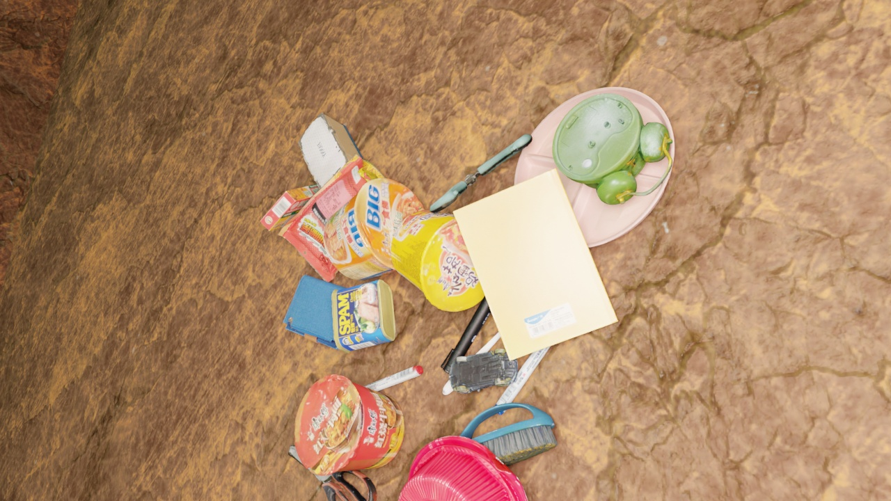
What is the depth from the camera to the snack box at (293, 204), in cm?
116.0
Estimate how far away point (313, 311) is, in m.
1.083
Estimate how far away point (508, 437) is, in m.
0.772
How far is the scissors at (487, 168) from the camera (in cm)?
90.0
